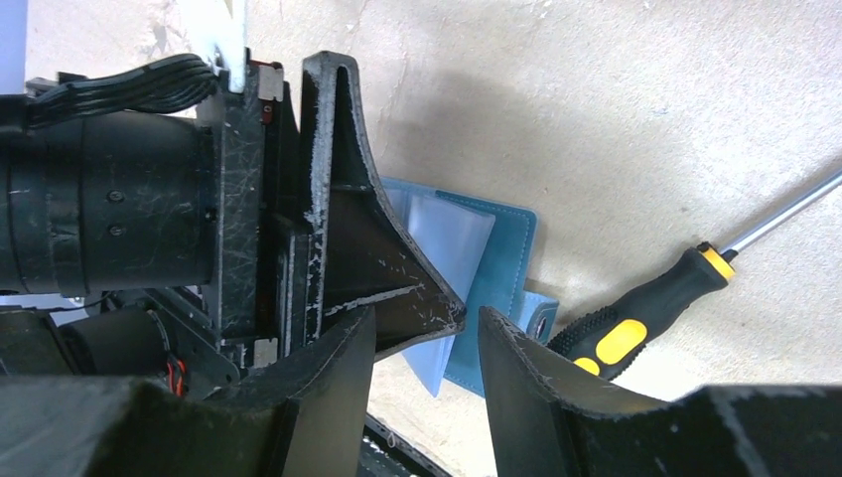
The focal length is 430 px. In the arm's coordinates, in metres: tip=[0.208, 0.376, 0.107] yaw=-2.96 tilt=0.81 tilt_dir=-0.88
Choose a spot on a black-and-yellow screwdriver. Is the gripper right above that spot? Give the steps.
Black-and-yellow screwdriver: at (604, 340)
Spot straight below the gripper: (495, 280)
Offset right in the picture ≈ 0.052 m
Offset up in the picture ≈ -0.021 m
Picture right, in the arm's axes = (cos(yaw), sin(yaw)) = (cos(-2.96), sin(-2.96)) = (-0.984, -0.181)
Picture up, in the arm's axes = (-sin(yaw), cos(yaw)) = (0.181, -0.984)
Move = offset right × picture right + offset up × picture up = 0.052 × (-0.984, -0.181) + (-0.021) × (0.181, -0.984) = (-0.055, 0.011) m
Goal = tip + move = (0.208, 0.376) + (-0.055, 0.011) = (0.153, 0.387) m
Distance to move = √((-0.055)² + 0.011²) = 0.056 m
Lined up (within 0.02 m)? 0.056 ≥ 0.02, so no
